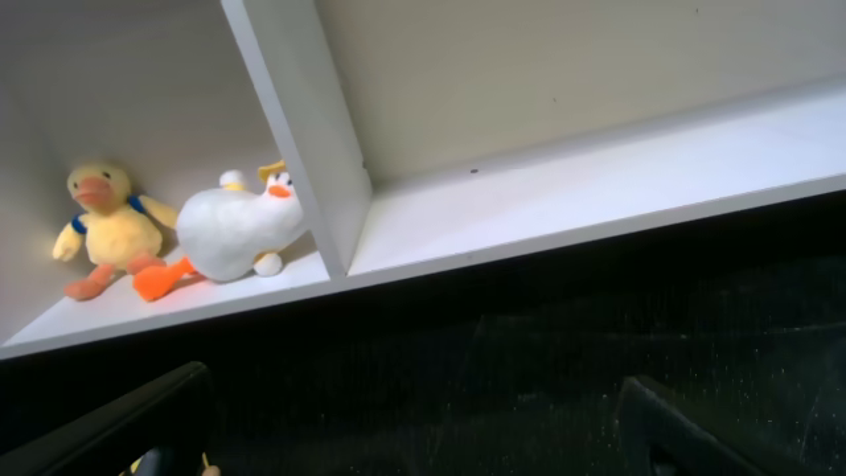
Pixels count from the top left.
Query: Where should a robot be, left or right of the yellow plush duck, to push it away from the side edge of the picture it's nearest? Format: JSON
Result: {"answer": "left"}
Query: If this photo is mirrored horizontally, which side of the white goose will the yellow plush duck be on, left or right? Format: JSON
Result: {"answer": "right"}
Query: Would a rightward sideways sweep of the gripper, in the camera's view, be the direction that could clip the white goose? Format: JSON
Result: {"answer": "no"}
